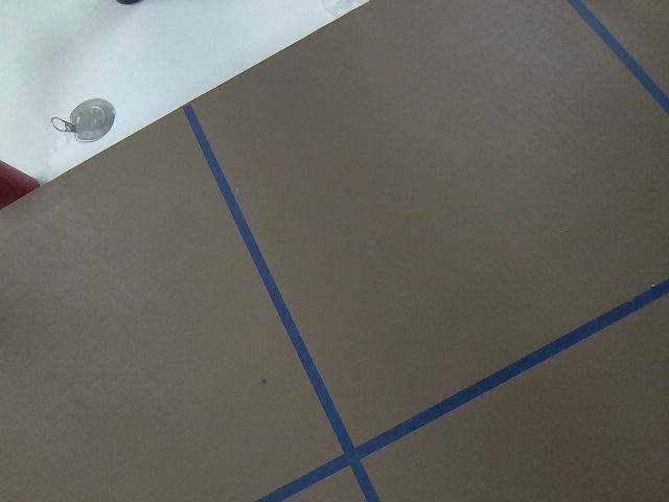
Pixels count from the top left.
The point at (330,456) has a depth from the camera of 41.9 centimeters.
The straight-line distance between the point at (46,37) and the point at (429,133) is 60.1 centimeters.
Of the point at (556,37) and the point at (46,37), the shallower in depth is the point at (556,37).
The distance between the camera and the point at (429,133) comes out to 47.9 centimeters.
In the real scene, the point at (330,456) and the point at (556,37) are separated by 45.5 centimeters, point to point.
The point at (343,147) and the point at (47,166) are 42.3 centimeters apart.
